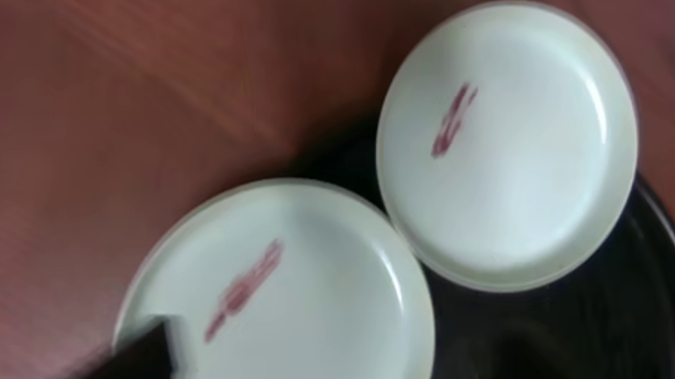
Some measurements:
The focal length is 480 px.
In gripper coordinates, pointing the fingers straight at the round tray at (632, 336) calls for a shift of 215 mm right and 188 mm down.
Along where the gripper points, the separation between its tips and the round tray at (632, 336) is 191 mm.
